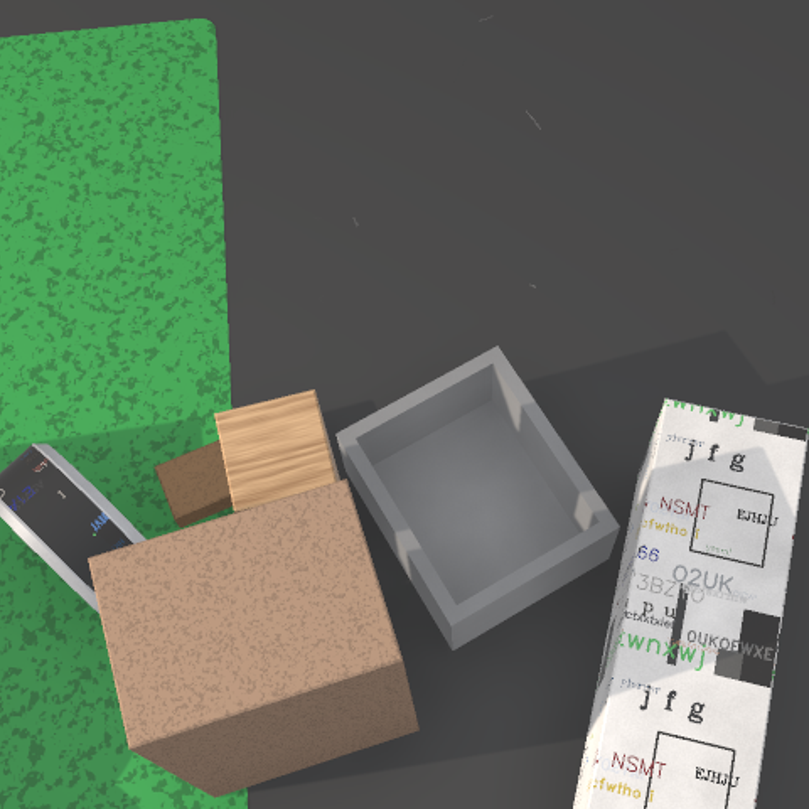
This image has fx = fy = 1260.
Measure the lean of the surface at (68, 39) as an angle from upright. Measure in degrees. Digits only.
89
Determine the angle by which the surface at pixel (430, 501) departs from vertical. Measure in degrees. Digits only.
90
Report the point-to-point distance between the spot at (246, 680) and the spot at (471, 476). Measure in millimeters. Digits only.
207
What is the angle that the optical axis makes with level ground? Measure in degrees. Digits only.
67
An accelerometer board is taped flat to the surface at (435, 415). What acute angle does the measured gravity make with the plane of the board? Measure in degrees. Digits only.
0
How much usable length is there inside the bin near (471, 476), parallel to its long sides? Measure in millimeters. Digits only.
89
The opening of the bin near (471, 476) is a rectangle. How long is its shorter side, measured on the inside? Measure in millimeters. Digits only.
72
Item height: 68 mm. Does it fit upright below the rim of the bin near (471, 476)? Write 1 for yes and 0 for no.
0
